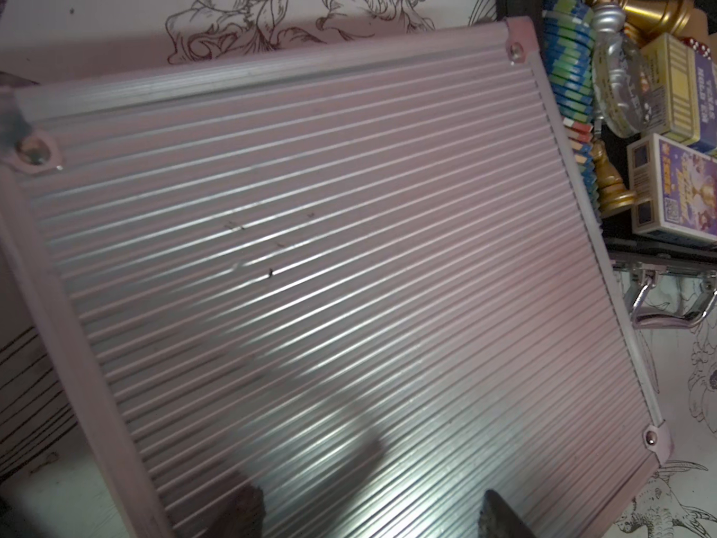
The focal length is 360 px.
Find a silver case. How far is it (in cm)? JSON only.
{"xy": [319, 260], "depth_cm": 11.3}
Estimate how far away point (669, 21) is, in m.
0.254
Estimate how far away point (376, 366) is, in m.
0.117
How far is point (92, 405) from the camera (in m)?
0.086
